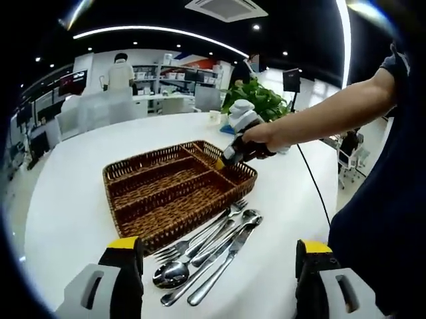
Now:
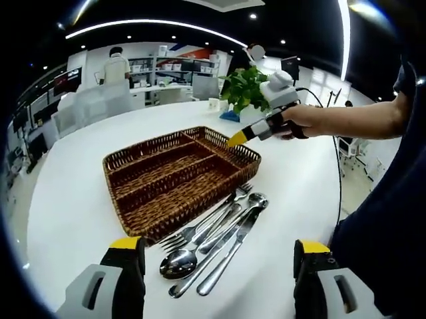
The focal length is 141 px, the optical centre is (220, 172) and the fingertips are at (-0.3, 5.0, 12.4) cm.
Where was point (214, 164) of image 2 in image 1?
[211, 180]
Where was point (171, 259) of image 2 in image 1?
[164, 270]
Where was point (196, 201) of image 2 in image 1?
[190, 217]
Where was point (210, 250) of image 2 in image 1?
[202, 263]
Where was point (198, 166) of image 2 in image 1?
[194, 181]
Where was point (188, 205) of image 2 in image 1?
[182, 220]
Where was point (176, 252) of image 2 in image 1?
[169, 264]
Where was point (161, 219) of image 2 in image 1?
[156, 232]
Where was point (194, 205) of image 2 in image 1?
[188, 220]
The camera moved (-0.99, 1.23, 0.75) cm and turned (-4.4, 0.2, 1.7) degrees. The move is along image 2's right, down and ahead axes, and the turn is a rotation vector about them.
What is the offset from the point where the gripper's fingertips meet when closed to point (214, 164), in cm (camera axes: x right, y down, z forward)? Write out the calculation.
Same point in image 1: (211, 180)
Lens distortion: small
Corrected for the turn = (211, 180) rotated by (4.4, -0.2, -1.7) degrees = (211, 169)
Disparity in y = 169 - 164 = 5 px, too small to triangulate
Depth ~ 35.0 cm
Right of the camera = (x - centre x) * depth / focal length = (214 - 220) * 35.0 / 141 = -1.5 cm
Down from the camera = (y - centre y) * depth / focal length = (164 - 172) * 35.0 / 141 = -2.0 cm
From the fingertips = (right, down, depth) - fingertips = (-1.5, -2.0, 35.0) - (-0.3, 5.0, 12.4) = (-1.2, -7.0, 22.6) cm
If I closed now, would that point be between the fingertips? no
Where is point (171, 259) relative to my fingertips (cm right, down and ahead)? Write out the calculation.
Same point in image 1: (164, 270)
Lens distortion: too large to triangulate
Depth ~ 15.8 cm
Right of the camera ~ -6.8 cm
Down from the camera ~ 12.0 cm
From the fingertips = (right, down, depth) - fingertips = (-6.8, 12.0, 15.8) - (-0.3, 5.0, 12.4) = (-6.5, 7.0, 3.4) cm
If I closed now, would that point be between the fingertips? no
